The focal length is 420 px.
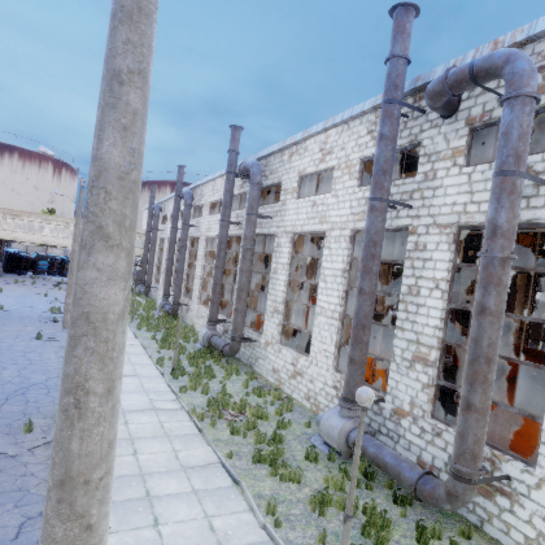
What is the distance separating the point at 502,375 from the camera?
23289 millimetres

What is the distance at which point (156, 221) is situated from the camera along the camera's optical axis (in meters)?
44.8

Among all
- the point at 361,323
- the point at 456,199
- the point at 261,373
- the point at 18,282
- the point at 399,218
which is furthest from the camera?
the point at 18,282

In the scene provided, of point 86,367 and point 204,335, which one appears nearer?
point 86,367

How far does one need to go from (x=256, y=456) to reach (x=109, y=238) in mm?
9888

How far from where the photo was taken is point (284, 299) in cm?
1900

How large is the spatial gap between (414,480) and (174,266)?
32751 millimetres

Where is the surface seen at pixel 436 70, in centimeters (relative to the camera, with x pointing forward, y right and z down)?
(1170, 459, -561)

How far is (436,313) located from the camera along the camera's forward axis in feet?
36.0

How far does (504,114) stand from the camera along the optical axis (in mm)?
8504

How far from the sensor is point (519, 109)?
27.1ft

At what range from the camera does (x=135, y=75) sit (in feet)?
9.29

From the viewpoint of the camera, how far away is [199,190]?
34.1m

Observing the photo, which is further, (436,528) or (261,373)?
(261,373)

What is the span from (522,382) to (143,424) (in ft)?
49.5

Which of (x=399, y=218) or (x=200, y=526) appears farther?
(x=399, y=218)

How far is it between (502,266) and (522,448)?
6.11m

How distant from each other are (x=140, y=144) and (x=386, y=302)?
38419 millimetres

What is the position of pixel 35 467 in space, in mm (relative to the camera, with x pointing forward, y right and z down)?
(9429, -5411, 4478)

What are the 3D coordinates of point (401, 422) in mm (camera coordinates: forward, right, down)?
(11629, 3663, 4266)

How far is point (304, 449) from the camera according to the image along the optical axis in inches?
479

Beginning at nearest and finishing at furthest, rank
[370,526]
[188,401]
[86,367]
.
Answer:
[86,367], [370,526], [188,401]

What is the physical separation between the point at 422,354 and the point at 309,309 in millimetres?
32546
